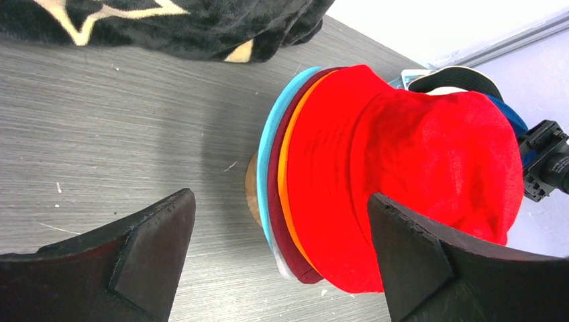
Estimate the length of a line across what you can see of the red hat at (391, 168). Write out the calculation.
True span ≈ 19.0 cm
Endpoints: (290, 207), (508, 124)
Span in pixels = √((508 - 290)² + (207 - 124)²) = 233 px
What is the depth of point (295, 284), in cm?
41.8
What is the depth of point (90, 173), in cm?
29.9
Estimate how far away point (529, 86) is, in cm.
70.4
